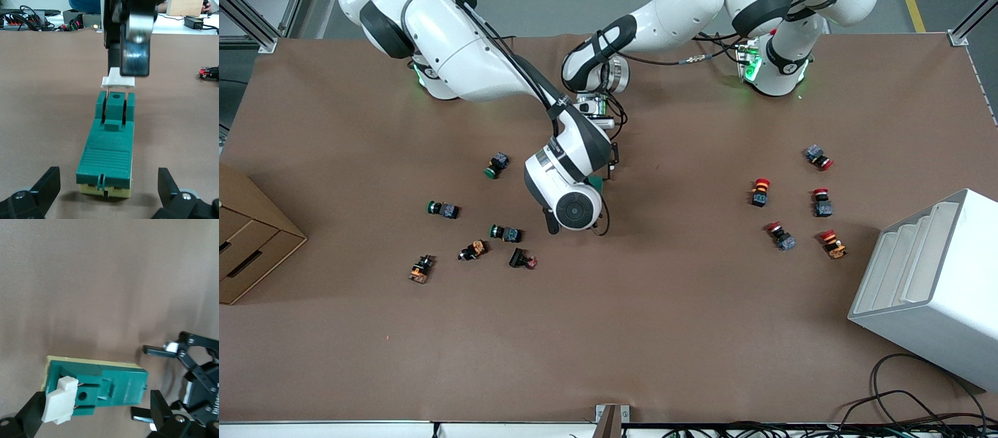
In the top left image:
Q: The load switch at [108, 155] — depth, in cm? Digits only.
A: 15
Q: I want to know how far the surface at [39, 55] is from the camera. I need it in cm. Digits only.
A: 47
Q: What's the depth to the surface at [143, 125], in cm? Digits only.
A: 23
Q: Which is nearest the camera out of the surface at [111, 147] and the surface at [198, 199]?
A: surface at [198, 199]
Q: The surface at [113, 92] is how far from the camera, in cm? Digits only.
A: 20
Q: Find the depth of the surface at [106, 126]. I need it in cm. Digits only.
A: 18
